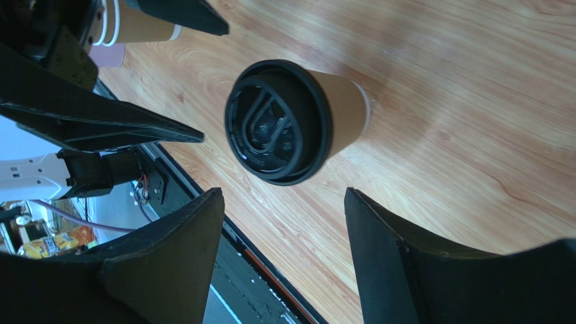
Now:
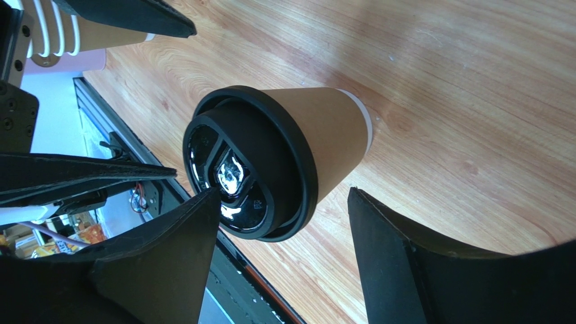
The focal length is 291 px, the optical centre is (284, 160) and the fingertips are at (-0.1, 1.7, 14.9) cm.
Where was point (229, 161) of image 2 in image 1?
[266, 115]
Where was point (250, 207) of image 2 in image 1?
[279, 149]
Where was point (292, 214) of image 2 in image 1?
[307, 163]
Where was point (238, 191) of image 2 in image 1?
[270, 139]
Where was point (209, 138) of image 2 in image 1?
[251, 96]
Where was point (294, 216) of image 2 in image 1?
[308, 165]
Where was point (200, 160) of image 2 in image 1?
[240, 116]
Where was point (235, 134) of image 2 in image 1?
[279, 90]
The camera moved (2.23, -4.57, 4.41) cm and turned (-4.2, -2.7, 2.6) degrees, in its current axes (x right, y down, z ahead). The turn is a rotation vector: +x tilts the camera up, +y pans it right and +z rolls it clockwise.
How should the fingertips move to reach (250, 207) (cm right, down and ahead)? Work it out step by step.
Match in image 1: (279, 149)
Lens distortion: small
Corrected for the turn = (279, 149) rotated by (4.2, 2.7, -2.6) degrees = (292, 127)
Shift in y = 127 - 207 = -80 px
Pixels from centre = 127 - 160 = -33 px
Depth = (focal length · move down - pixels from centre · move ahead) / shift = (291 · (-4.57) - (-33) · 4.41) / (-80) = (-1329.87 - (-145.53)) / (-80) = -1184.34 / (-80) = 14.8 cm
Right of the camera = (x - centre x) · depth / focal length = (250 - 284) · 14.8 / 291 = -1.7 cm
Down from the camera = (y - centre y) · depth / focal length = (207 - 160) · 14.8 / 291 = 2.4 cm
From the fingertips = (right, down, depth) - fingertips = (-1.7, 2.4, 14.8) - (-0.1, 1.7, 14.9) = (-1.6, 0.7, -0.1) cm
Would the fingertips close on that exact spot? yes
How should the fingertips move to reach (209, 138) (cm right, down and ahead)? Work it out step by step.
Match in image 1: (251, 96)
Lens distortion: small
Corrected for the turn = (251, 96) rotated by (4.2, 2.7, -2.6) degrees = (261, 75)
Shift in y = 75 - 138 = -63 px
Pixels from centre = 75 - 160 = -85 px
Depth = (focal length · move down - pixels from centre · move ahead) / shift = (291 · (-4.57) - (-85) · 4.41) / (-63) = (-1329.87 - (-374.85)) / (-63) = -955.02 / (-63) = 15.2 cm
Right of the camera = (x - centre x) · depth / focal length = (209 - 284) · 15.2 / 291 = -3.9 cm
Down from the camera = (y - centre y) · depth / focal length = (138 - 160) · 15.2 / 291 = -1.1 cm
From the fingertips = (right, down, depth) - fingertips = (-3.9, -1.1, 15.2) - (-0.1, 1.7, 14.9) = (-3.8, -2.8, 0.3) cm
Would the fingertips close on that exact spot? no
